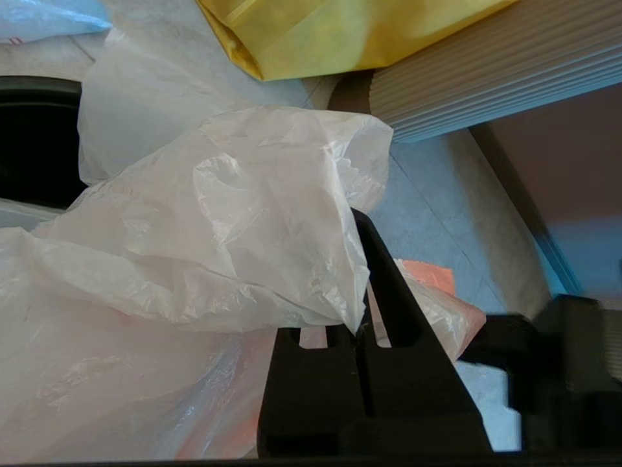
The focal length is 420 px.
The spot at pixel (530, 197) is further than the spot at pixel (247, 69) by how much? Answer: About 0.465 m.
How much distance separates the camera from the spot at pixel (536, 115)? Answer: About 0.917 m.
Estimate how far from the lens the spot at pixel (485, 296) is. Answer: About 0.981 m.
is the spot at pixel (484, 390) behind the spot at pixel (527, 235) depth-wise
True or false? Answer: False.
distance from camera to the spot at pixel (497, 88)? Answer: About 0.499 m.
